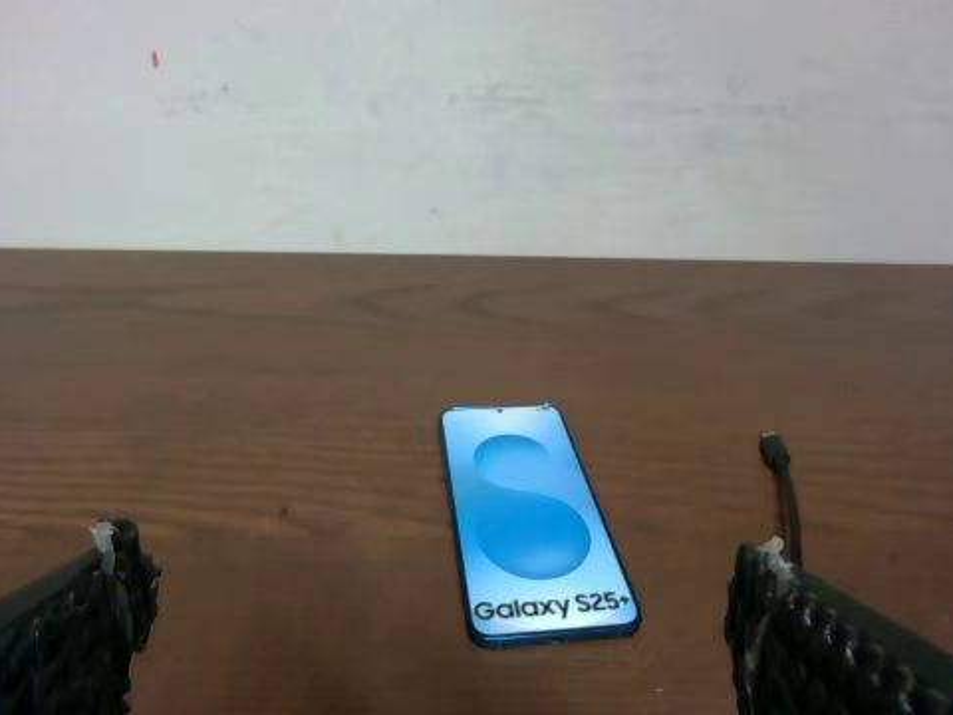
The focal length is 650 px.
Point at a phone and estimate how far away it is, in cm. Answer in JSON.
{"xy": [548, 594], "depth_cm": 28.1}
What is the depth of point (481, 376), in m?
0.441
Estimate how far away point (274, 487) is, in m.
0.342
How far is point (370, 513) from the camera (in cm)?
32.9
